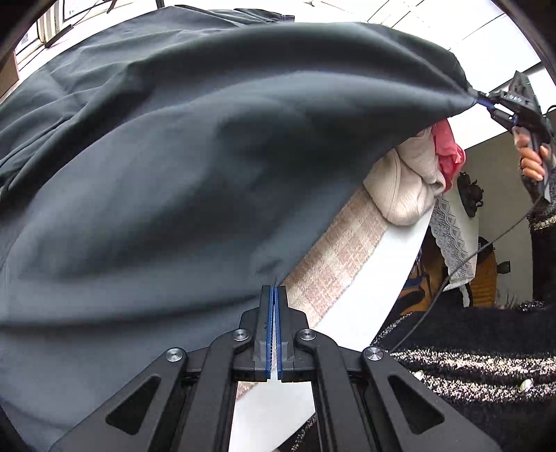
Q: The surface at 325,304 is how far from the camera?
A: Estimated at 190 millimeters.
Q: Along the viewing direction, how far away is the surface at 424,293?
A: About 1000 millimeters.
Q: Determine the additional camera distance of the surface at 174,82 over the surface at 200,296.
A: My estimate is 37 millimeters.
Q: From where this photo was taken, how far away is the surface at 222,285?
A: 133 millimeters, roughly.
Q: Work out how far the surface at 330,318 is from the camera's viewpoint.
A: Approximately 190 millimeters.
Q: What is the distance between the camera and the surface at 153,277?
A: I'd estimate 114 millimeters.
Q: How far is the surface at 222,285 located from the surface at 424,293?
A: approx 1292 millimeters
